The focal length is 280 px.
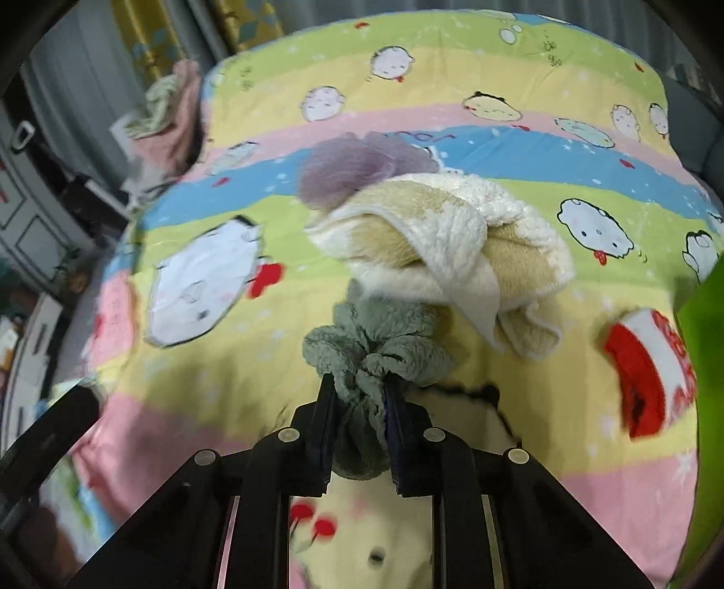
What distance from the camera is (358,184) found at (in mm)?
184

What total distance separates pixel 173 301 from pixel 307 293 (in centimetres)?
15.3

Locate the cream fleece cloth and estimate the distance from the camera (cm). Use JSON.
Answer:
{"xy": [452, 244], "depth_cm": 10.6}

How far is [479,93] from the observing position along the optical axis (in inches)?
12.82

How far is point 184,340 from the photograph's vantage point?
207 mm

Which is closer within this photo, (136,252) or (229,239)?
(229,239)

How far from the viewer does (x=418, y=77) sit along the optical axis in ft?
1.083

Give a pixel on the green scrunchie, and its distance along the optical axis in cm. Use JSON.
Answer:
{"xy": [375, 344], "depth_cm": 12.7}

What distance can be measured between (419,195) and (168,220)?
0.390 metres

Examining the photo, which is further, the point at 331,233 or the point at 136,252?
the point at 136,252

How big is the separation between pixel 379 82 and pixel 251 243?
354 mm

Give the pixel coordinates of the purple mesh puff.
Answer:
(357,167)

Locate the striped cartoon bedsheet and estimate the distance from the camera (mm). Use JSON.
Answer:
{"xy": [452, 81], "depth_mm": 325}

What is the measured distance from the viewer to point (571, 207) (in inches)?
7.24

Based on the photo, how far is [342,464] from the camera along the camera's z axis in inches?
3.82

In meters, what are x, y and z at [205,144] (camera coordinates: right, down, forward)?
(-0.326, -0.349, 0.447)

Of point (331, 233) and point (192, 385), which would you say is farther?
point (192, 385)

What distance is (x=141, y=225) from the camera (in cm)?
33.0

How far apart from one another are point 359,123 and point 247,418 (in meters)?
0.406

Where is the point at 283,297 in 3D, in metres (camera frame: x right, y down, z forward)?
(-0.058, -0.010, 0.205)

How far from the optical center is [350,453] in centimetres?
9.7
